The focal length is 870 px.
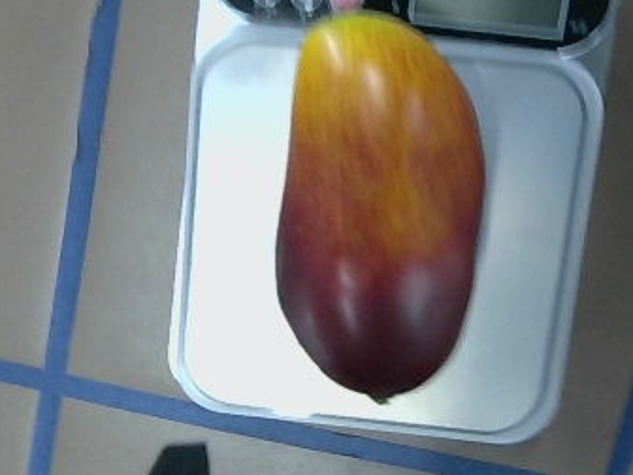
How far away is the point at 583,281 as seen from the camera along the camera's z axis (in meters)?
0.342

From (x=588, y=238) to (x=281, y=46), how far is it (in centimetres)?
14.1

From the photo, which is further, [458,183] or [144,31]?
[144,31]

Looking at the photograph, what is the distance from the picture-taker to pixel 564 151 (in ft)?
0.970

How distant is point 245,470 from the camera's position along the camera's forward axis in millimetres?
377

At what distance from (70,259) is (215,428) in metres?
0.092

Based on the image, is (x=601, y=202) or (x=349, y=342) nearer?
(x=349, y=342)

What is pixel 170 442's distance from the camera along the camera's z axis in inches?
14.88

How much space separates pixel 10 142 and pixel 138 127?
0.052m

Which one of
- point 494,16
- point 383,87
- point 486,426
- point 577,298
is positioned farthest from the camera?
point 577,298

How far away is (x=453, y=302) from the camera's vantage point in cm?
24.8

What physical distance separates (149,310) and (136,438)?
57 millimetres

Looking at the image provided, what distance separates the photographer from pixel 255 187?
311 mm

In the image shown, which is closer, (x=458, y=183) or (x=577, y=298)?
(x=458, y=183)

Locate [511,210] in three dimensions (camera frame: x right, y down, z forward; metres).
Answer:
(0.069, -0.010, 0.303)

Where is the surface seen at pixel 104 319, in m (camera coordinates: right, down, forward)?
(-0.086, 0.033, 0.368)

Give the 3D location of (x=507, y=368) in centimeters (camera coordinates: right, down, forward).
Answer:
(7.0, 4.8, 31.7)

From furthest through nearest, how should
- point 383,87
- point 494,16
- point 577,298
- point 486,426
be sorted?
point 577,298 > point 486,426 > point 494,16 > point 383,87

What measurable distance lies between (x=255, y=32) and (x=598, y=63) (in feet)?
0.398

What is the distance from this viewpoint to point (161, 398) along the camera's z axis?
37.3 cm

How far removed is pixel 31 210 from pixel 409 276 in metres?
0.186

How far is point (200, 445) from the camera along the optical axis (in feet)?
0.496

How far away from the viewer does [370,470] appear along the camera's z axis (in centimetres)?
37.1
